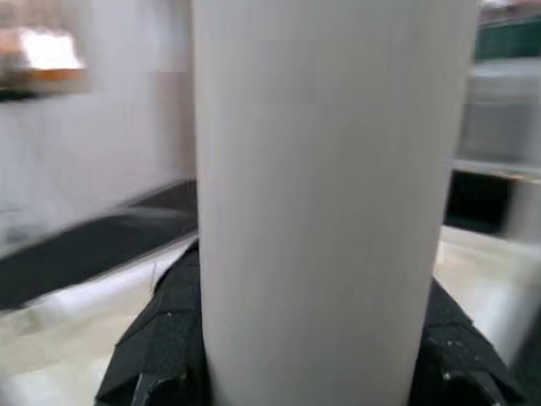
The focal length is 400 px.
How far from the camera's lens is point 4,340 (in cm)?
35.0

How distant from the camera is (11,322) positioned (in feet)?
1.227

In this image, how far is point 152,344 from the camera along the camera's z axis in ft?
0.199

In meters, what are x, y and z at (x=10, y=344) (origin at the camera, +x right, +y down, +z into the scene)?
(-0.232, 0.126, 0.345)

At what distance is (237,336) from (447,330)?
34mm

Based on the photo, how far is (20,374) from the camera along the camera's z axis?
0.313 metres

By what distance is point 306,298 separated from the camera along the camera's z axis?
0.175ft

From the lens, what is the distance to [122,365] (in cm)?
5.9

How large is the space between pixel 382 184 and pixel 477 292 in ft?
1.347

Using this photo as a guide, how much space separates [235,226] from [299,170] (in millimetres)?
12

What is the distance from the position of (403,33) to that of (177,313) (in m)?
0.052

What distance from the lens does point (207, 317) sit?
0.060 meters

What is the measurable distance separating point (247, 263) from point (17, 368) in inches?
14.18

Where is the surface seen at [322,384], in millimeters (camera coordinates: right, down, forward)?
(7, 25, 55)

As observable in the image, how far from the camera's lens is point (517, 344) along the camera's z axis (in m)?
0.354

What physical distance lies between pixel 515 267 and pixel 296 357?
469mm

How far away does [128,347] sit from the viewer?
0.203 ft

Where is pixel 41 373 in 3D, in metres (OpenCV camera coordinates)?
(-0.185, 0.138, 0.313)
